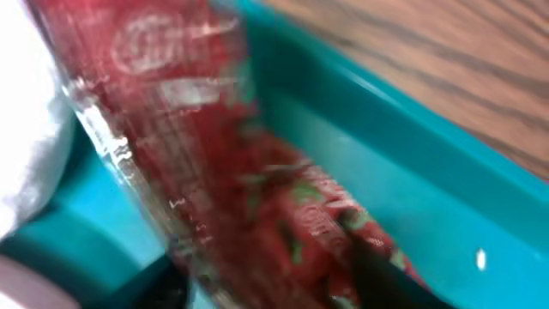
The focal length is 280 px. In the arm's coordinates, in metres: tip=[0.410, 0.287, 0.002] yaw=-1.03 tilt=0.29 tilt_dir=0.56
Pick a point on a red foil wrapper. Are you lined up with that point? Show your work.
Red foil wrapper: at (258, 189)
Spot straight below the gripper: (271, 255)
Error right in the picture ~ -0.003 m
Error up in the picture ~ 0.025 m
Picture right, in the arm's axes = (cos(yaw), sin(yaw)) = (cos(-1.03), sin(-1.03)) = (0.515, -0.857)
Picture up, in the arm's axes = (-sin(yaw), cos(yaw)) = (0.857, 0.515)
Move = error right * picture right + error up * picture up = -0.003 * (0.515, -0.857) + 0.025 * (0.857, 0.515) = (0.020, 0.015) m
New position = tip + move = (0.410, 0.287) + (0.020, 0.015) = (0.430, 0.302) m
Length of the move = sqrt(0.020**2 + 0.015**2) = 0.025 m
Lined up (within 0.02 m)? 0.025 >= 0.02, so no
